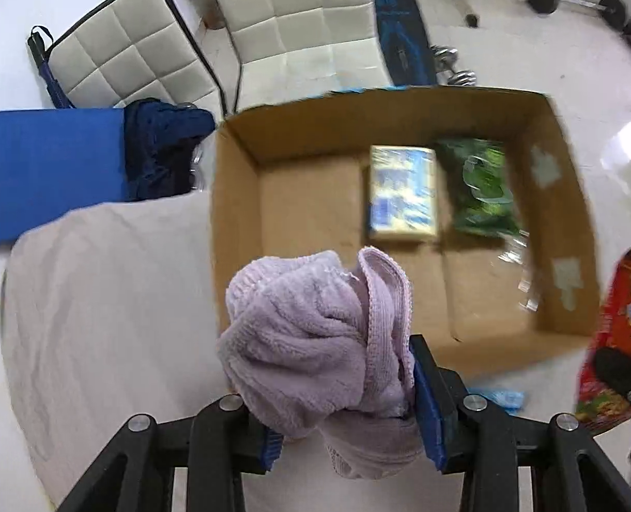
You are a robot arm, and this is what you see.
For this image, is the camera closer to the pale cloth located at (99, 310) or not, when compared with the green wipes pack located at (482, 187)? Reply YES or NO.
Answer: NO.
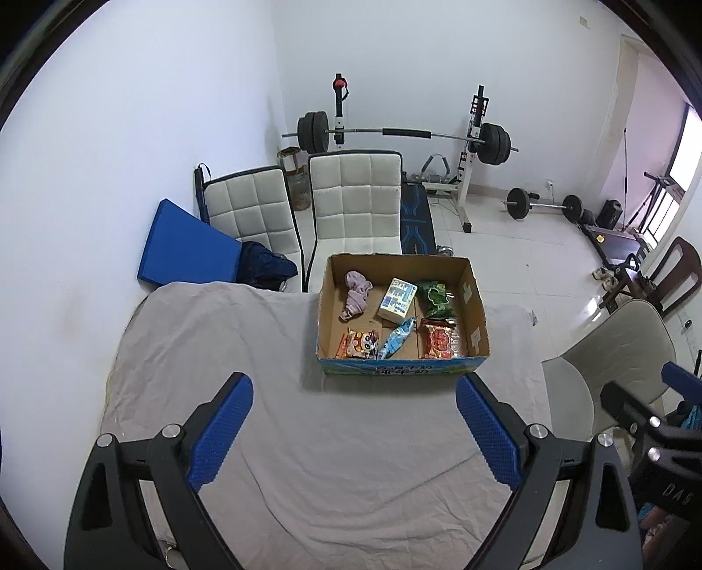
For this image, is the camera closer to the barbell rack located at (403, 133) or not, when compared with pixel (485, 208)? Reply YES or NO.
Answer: YES.
